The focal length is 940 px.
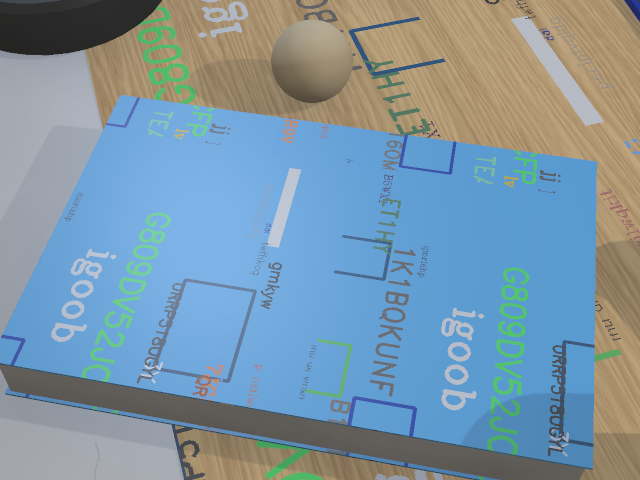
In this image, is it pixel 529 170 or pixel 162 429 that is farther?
pixel 529 170

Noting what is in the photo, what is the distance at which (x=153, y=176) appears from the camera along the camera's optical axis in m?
0.434

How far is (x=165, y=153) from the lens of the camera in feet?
1.456

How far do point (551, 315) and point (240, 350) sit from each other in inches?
5.01

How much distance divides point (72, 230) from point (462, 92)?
22.3cm

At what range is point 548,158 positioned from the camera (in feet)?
1.454

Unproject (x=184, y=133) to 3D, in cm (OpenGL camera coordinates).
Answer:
(-6.5, 5.1, -45.3)

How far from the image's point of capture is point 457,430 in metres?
0.352

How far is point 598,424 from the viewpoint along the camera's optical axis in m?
0.383

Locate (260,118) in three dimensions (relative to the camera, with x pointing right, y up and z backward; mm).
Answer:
(-29, 59, -460)

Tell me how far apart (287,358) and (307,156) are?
112mm

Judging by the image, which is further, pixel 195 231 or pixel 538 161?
pixel 538 161

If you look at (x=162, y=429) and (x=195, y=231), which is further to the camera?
(x=195, y=231)

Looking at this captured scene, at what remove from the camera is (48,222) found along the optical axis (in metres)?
0.451

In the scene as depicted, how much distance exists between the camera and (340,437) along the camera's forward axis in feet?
1.198

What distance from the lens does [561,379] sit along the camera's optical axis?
0.367m

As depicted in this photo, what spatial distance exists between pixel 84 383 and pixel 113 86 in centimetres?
19.9

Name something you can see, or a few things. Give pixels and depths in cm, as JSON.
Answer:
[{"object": "ball", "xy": [312, 61], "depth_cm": 47.2}]
